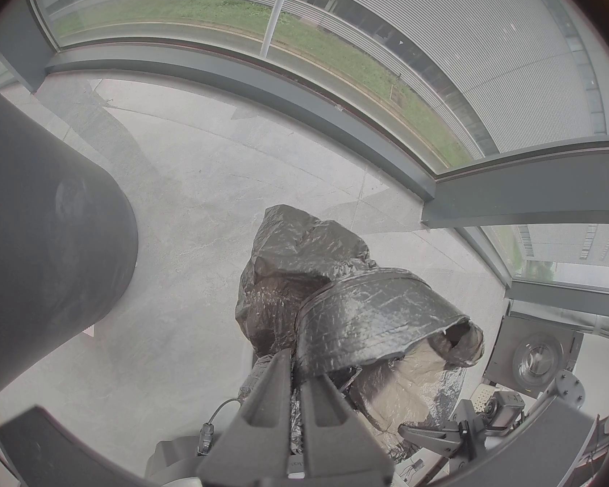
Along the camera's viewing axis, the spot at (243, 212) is 381 mm out.
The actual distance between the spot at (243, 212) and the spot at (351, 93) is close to 395 mm.
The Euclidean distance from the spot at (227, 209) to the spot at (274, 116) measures 260 mm.
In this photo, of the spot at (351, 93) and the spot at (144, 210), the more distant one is the spot at (351, 93).
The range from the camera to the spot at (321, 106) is 402 mm.
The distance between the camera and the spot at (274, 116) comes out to 407 mm.
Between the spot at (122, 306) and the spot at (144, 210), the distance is 208 mm.
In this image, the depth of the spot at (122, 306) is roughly 275 mm.
